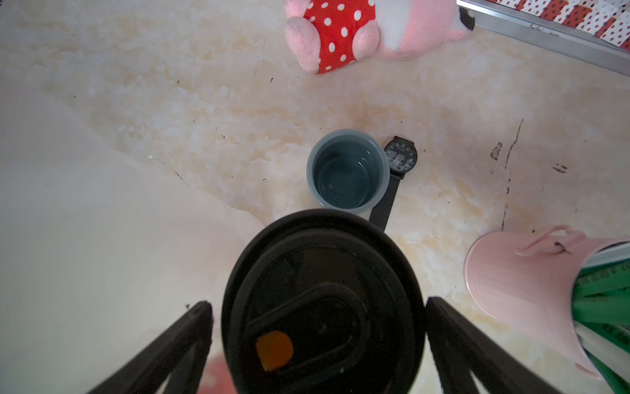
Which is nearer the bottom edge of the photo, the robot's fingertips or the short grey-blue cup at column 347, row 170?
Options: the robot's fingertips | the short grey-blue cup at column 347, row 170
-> the robot's fingertips
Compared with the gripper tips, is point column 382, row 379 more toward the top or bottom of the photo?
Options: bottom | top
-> bottom
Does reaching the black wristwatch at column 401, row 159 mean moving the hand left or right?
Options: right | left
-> right
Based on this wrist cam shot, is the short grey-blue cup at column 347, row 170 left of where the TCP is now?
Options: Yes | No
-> No
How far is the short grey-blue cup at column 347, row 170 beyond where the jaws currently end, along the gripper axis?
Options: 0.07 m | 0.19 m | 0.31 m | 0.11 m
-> 0.19 m
